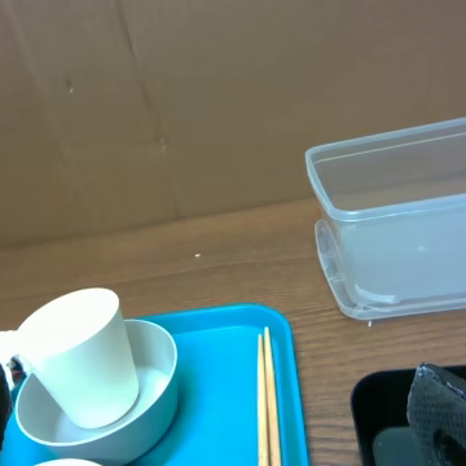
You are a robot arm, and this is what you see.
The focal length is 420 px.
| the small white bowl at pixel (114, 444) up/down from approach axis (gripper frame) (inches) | 6.5 down |
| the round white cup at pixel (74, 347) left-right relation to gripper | left |
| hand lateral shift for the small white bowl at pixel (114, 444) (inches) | 2.4 to the left |
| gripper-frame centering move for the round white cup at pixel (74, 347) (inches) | 3.4 to the left, then 4.4 down |
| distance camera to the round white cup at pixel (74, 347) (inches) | 10.7 |
